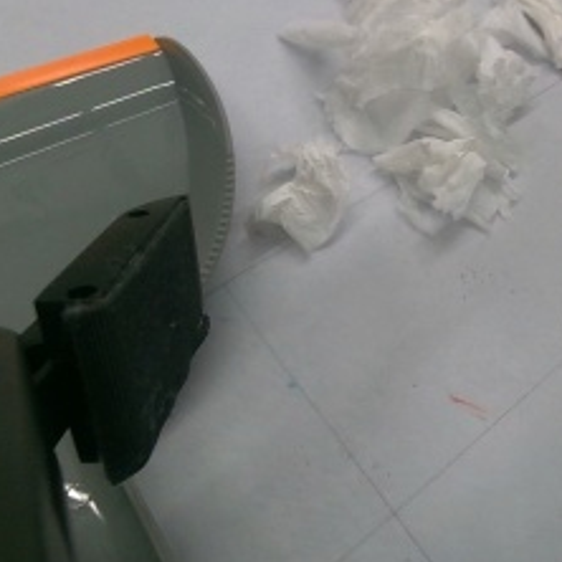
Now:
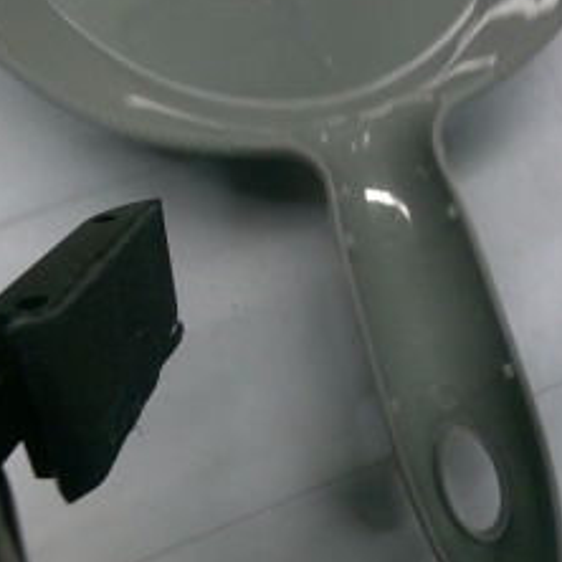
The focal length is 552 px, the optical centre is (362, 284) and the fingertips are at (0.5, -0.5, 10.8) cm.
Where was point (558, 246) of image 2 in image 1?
[276, 460]
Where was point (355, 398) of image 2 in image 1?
out of view
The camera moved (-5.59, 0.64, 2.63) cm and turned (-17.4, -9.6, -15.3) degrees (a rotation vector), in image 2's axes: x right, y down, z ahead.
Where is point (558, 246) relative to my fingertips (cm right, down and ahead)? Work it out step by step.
Same point in image 1: (276, 460)
Lens distortion: small
With the camera's turn undone = (276, 460) rotated by (17.4, 9.6, 15.3) degrees = (351, 272)
Disparity in x = 351 − 558 = -207 px
Pixels from centre = 351 − 362 = -11 px
Depth = (focal length × move right − pixels from centre × move ahead) / disparity = (552 × (-5.59) − (-11) × 2.63) / (-207) = (-3085.68 − (-28.93)) / (-207) = -3056.75 / (-207) = 14.8 cm
Right of the camera = (x − centre x) × depth / focal length = (558 − 362) × 14.8 / 552 = 5.3 cm
Down from the camera = (y − centre y) × depth / focal length = (246 − 284) × 14.8 / 552 = -1.0 cm
From the fingertips = (right, down, depth) − fingertips = (5.3, -1.0, 14.8) − (0.5, -0.5, 10.8) = (4.8, -0.5, 4.0) cm
Between the fingers? no
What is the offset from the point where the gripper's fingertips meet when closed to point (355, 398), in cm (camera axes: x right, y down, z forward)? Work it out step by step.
Same point in image 1: out of view, so can't triangulate
Depth by eye ≈ 14.0 cm
Right of the camera = (x − centre x) × depth / focal length = (355 − 362) × 14.0 / 552 = -0.2 cm
Down from the camera = (y − centre y) × depth / focal length = (398 − 284) × 14.0 / 552 = 2.9 cm
From the fingertips = (right, down, depth) − fingertips = (-0.2, 2.9, 14.0) − (0.5, -0.5, 10.8) = (-0.7, 3.4, 3.2) cm
Between the fingers? no
